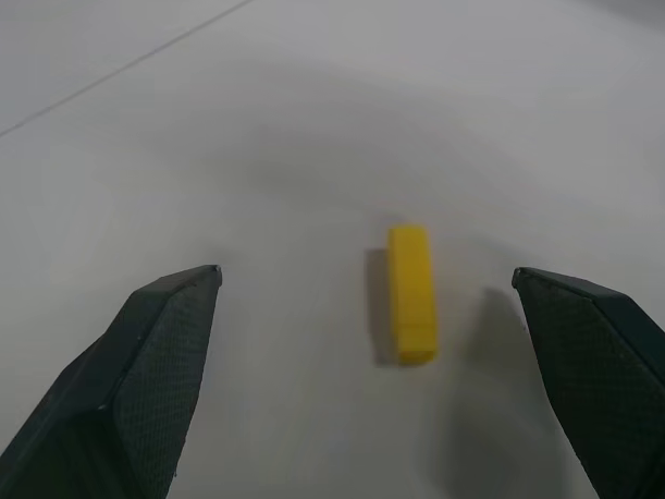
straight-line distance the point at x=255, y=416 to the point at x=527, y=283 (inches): 2.6
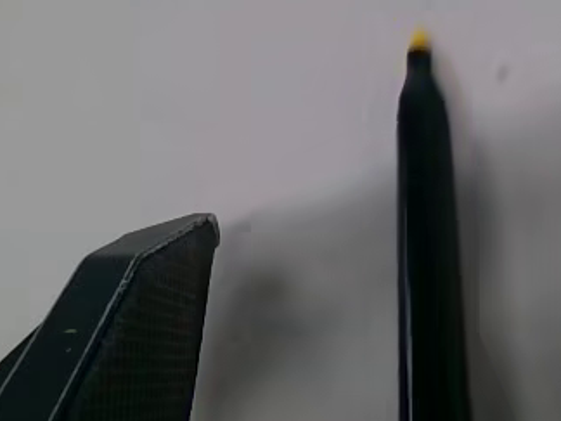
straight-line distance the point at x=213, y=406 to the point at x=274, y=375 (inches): 0.4
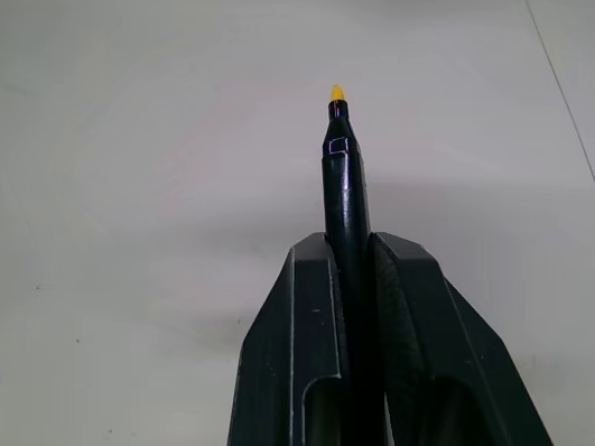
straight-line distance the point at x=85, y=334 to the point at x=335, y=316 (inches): 4.9
